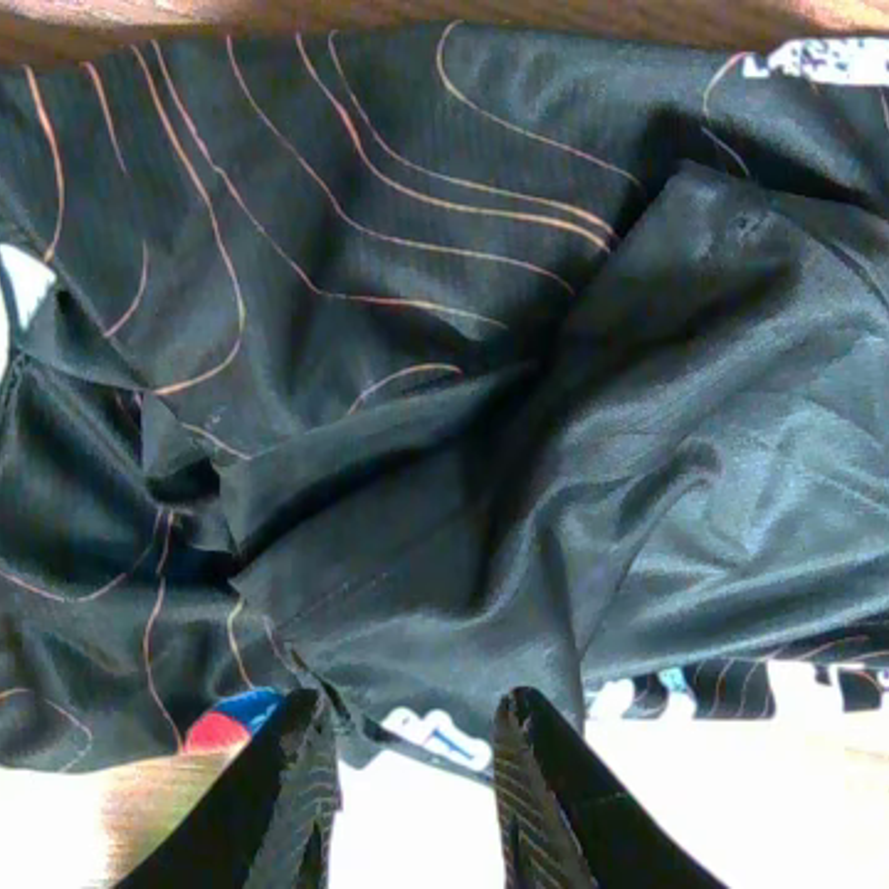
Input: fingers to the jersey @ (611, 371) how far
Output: Approx. 9.6 centimeters.
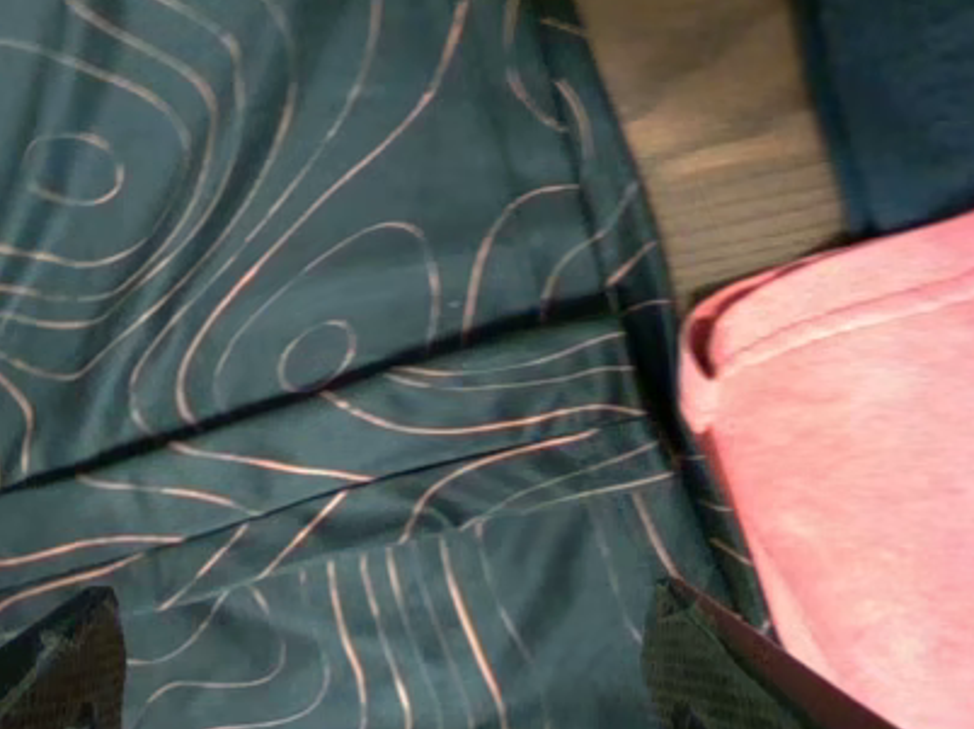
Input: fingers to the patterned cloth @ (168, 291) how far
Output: Approx. 15.8 centimeters.
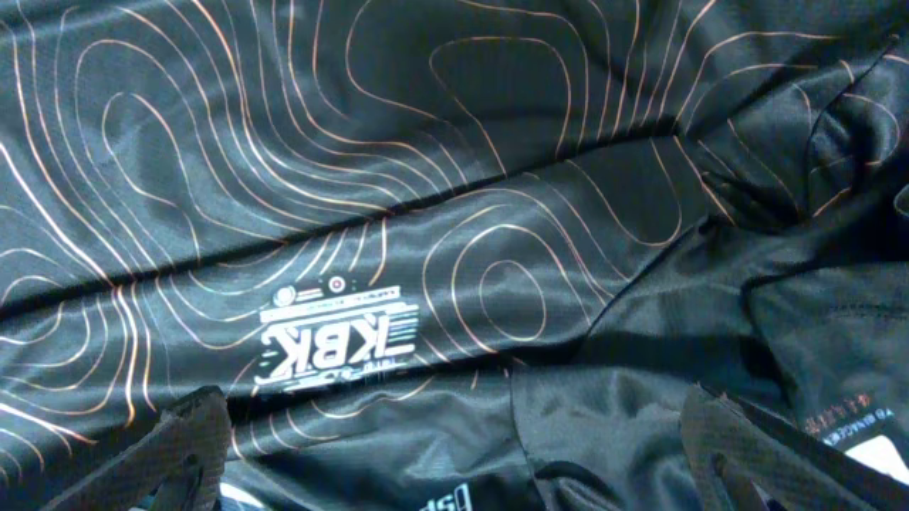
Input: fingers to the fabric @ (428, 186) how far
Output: Approx. 13.3 centimeters.
